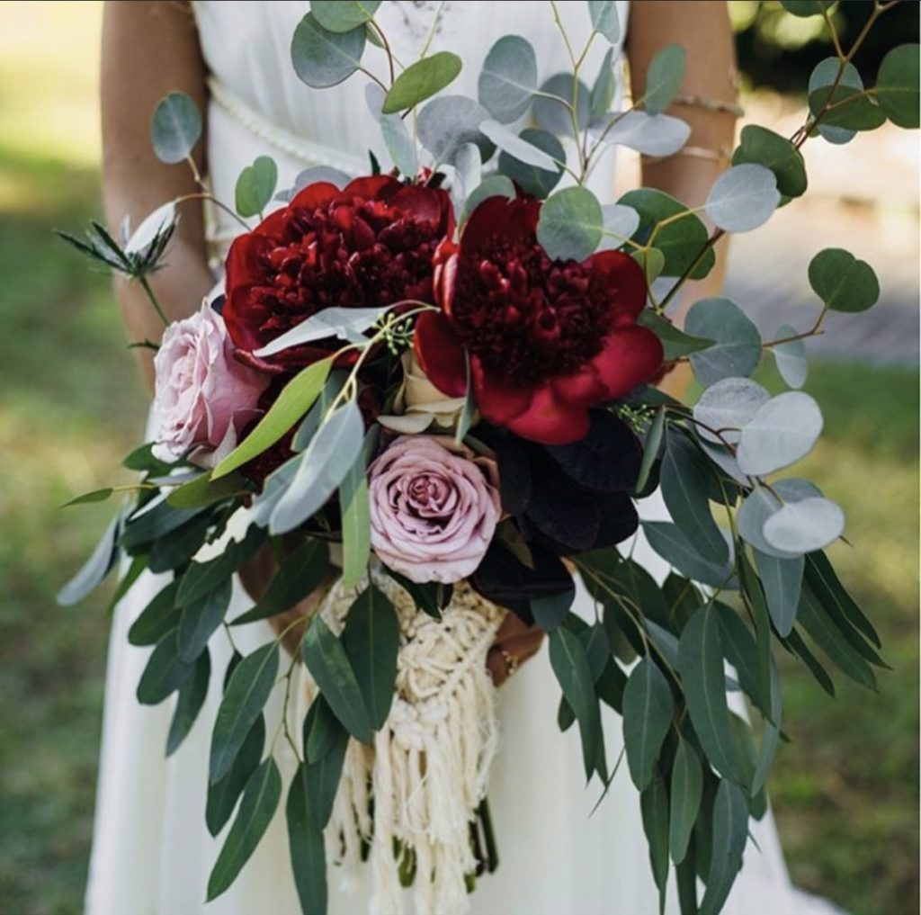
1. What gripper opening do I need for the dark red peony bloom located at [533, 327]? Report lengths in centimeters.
around 10.9 centimetres
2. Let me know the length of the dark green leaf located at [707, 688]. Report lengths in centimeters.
around 8.6 centimetres
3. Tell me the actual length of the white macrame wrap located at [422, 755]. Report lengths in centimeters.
around 18.6 centimetres
